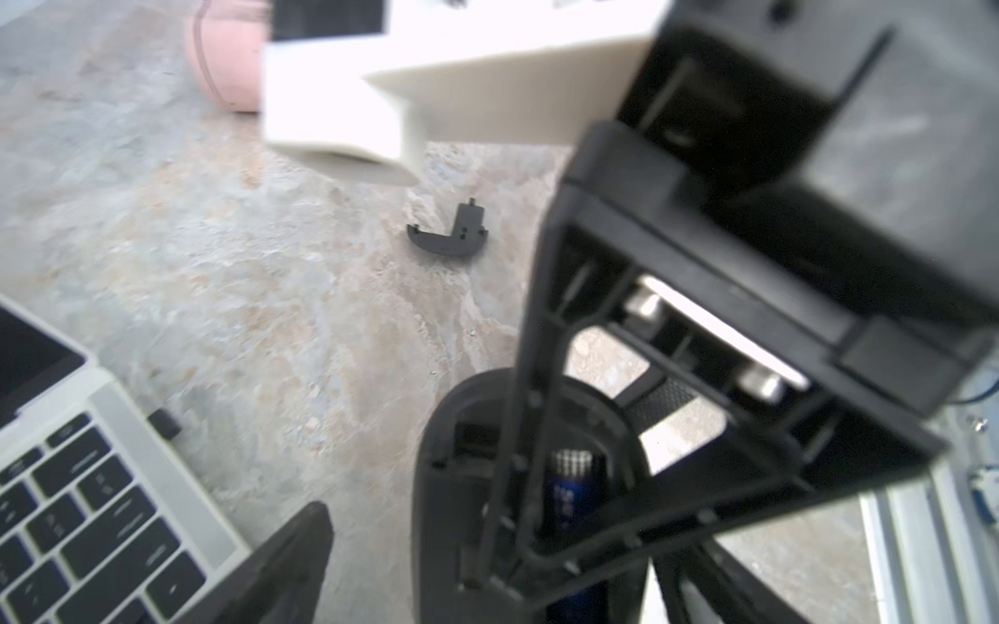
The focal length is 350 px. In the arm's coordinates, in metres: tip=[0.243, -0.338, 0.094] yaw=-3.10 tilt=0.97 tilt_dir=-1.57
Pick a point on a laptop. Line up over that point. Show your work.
Laptop: pixel (119, 542)
Where the gripper would land: (481, 518)
Offset right in the image: about -0.153 m
Offset up in the image: about -0.009 m
Image right, in the arm's axes = (cos(yaw), sin(yaw)) = (cos(-3.10), sin(-3.10)) = (-0.999, -0.042)
Image up, in the arm's axes = (-sin(yaw), cos(yaw)) = (0.042, -0.999)
Move = offset right * image right + offset up * image up = -0.153 * (-0.999, -0.042) + (-0.009) * (0.042, -0.999) = (0.152, 0.015) m
Target = tip + move = (0.243, -0.338) + (0.152, 0.015) = (0.395, -0.323) m
Length of the move = sqrt(0.152^2 + 0.015^2) = 0.153 m
Already lined up (within 0.02 m)? 0.153 >= 0.02, so no
